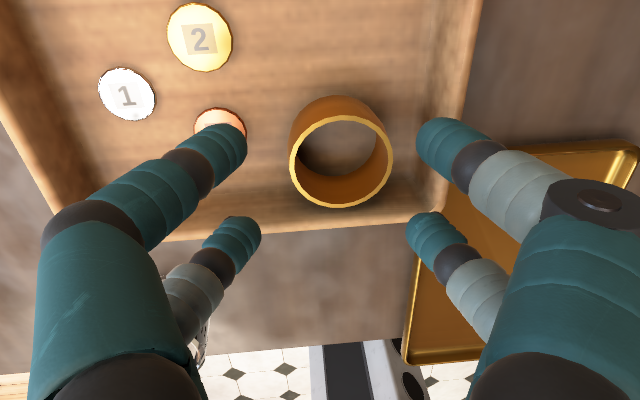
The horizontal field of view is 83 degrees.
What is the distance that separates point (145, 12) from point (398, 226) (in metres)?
0.161

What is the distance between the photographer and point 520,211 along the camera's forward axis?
7.8cm

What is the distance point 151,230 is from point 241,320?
18.5 cm

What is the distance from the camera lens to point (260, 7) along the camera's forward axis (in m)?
0.139

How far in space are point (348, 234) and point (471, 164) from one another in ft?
0.413

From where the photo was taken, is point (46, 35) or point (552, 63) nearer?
point (46, 35)

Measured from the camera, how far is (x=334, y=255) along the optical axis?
22.2cm

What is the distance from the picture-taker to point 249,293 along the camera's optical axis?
0.235 metres

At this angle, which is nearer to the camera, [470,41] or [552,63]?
[470,41]

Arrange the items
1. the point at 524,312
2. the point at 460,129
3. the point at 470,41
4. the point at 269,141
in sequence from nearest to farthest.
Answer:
the point at 524,312 < the point at 460,129 < the point at 470,41 < the point at 269,141

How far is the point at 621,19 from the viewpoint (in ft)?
0.514

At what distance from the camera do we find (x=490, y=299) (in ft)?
0.324

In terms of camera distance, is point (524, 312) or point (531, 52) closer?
point (524, 312)

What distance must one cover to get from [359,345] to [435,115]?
2.128 feet

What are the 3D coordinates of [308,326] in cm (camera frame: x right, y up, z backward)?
(-0.8, -9.1, -25.8)

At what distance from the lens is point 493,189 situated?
8.4 centimetres

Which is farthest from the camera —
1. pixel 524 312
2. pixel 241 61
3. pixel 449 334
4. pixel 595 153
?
pixel 449 334

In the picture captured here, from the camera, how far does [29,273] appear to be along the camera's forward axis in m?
0.212

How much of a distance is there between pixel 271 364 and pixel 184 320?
5.345ft

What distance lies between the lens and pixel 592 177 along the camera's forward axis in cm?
19.9

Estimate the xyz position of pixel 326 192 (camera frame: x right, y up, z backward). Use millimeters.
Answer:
(3, 4, -169)

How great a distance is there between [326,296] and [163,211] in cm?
17.4

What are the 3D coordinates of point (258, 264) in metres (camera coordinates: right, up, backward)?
(-0.038, -0.040, -0.221)
